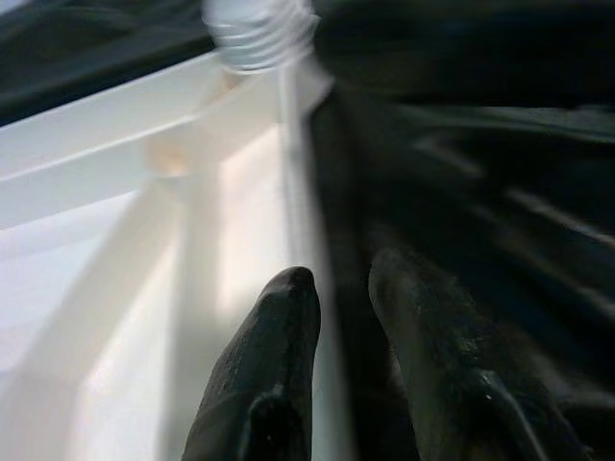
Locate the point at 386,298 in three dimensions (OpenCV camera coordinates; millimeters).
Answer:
(17, 16, 89)

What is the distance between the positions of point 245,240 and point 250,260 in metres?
0.01

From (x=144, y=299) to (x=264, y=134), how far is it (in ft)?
0.37

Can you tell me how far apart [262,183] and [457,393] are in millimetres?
165

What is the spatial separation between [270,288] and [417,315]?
0.03 m

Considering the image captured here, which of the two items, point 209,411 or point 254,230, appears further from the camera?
point 254,230

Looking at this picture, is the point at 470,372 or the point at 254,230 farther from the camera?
the point at 254,230

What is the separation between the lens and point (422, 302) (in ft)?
0.24

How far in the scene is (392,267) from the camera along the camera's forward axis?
0.09 meters

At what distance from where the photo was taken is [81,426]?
6.36 inches

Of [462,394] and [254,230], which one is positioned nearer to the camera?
[462,394]

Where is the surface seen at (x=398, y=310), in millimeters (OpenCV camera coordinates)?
(18, 17, 81)

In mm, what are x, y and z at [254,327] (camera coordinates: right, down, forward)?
(-11, 18, 72)

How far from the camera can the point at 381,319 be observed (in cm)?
9.1

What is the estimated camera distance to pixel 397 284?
0.278 ft

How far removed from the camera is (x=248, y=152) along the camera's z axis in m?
0.23

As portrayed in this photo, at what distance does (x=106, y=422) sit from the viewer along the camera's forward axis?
6.28 inches

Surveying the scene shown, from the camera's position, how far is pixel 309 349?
0.239 ft

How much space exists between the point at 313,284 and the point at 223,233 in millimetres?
111

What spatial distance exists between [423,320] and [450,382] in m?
0.01

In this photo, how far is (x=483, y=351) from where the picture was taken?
0.06 metres
